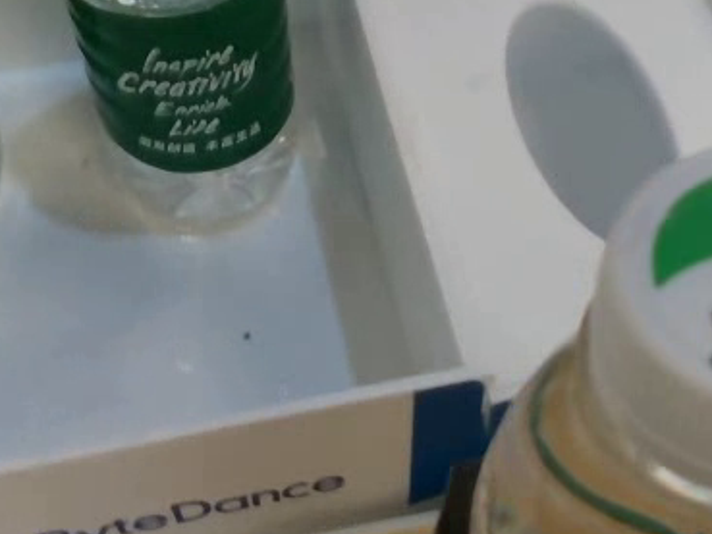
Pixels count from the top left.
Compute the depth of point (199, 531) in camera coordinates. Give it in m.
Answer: 0.292m or so.
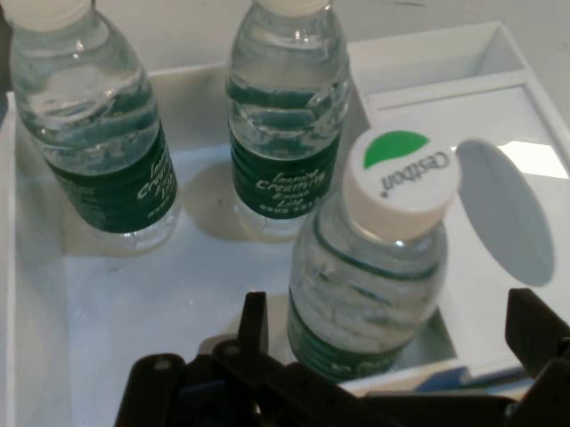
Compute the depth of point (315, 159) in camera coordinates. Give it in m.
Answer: 0.268m or so.
